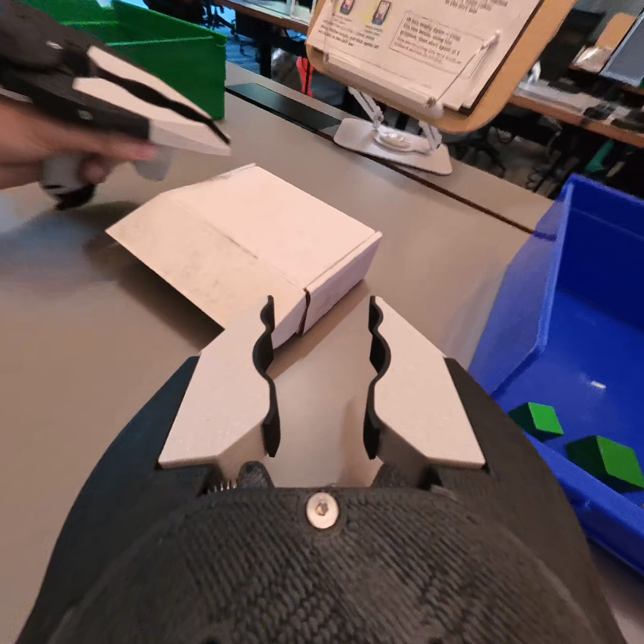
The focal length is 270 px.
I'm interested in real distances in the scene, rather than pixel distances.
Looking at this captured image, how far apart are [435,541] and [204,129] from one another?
0.936 ft

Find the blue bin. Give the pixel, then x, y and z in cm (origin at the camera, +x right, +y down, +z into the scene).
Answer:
(575, 313), at (28.3, -0.9, 30.3)

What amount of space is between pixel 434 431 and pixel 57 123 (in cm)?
27.7

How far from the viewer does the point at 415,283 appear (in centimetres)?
29.0

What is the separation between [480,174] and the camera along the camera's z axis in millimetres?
522

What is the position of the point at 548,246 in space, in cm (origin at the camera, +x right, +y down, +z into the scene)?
(16.3, -5.5, 19.5)

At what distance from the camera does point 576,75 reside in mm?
2239

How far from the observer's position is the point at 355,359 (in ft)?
0.719

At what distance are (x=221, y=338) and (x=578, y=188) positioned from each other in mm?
372

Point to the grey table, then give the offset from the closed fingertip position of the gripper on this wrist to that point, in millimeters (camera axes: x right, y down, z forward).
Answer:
(104, 348), offset (-152, 33, 36)

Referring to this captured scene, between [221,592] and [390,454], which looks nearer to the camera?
[221,592]

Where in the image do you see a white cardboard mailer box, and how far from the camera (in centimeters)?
[265,240], 20.5 centimeters

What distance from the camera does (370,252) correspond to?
23.7 centimetres

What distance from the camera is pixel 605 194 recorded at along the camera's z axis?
0.872ft

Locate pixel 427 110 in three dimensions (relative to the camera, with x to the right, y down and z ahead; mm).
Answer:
(142, -285, 363)

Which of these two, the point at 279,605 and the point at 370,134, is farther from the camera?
the point at 370,134

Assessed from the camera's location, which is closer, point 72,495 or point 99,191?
point 72,495

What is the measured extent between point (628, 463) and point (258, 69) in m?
4.485

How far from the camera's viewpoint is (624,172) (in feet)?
4.260

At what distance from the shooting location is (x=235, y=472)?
0.067 metres
